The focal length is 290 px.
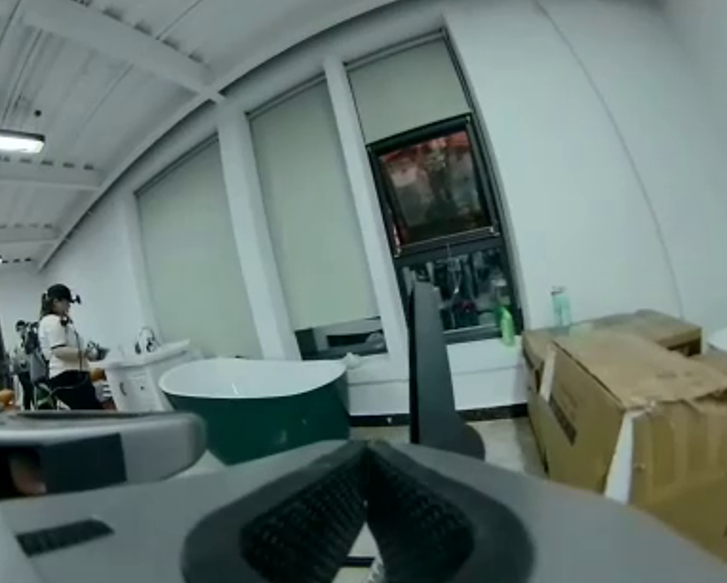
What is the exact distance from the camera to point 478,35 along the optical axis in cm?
131.0

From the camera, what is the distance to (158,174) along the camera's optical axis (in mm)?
2472

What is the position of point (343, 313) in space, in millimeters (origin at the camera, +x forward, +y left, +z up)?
(1977, 139, -152)

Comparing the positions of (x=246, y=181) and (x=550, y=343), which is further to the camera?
(x=246, y=181)

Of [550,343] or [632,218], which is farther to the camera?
[632,218]

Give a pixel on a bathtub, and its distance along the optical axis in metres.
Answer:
(259, 401), 1.328 metres

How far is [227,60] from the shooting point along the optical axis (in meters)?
1.66

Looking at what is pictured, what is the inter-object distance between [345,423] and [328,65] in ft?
7.66

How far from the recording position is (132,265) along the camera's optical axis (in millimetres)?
2535

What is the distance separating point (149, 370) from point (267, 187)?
173.7 cm

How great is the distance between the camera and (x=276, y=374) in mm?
1787

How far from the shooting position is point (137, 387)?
80.24 inches

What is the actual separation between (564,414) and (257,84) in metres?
2.61

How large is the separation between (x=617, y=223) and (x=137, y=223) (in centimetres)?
407.7

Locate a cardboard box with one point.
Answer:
(674,423)

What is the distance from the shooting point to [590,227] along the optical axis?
48.76 inches

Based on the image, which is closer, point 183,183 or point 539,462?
point 539,462

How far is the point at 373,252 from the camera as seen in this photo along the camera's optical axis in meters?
1.70

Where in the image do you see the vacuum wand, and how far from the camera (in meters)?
[423, 357], 0.199 meters

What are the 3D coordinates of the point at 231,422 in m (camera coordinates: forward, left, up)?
(1.372, 0.704, -0.690)
